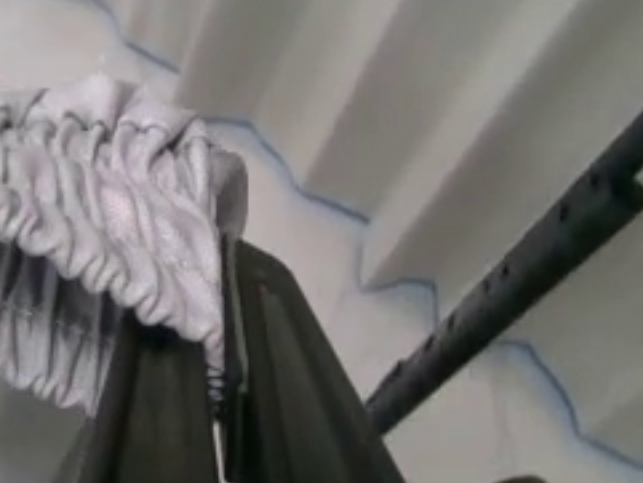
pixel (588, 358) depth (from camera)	4.4 feet
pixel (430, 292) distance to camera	4.7 feet
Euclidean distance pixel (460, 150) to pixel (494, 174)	0.2 feet
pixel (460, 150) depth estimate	4.0 feet
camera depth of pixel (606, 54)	3.6 feet
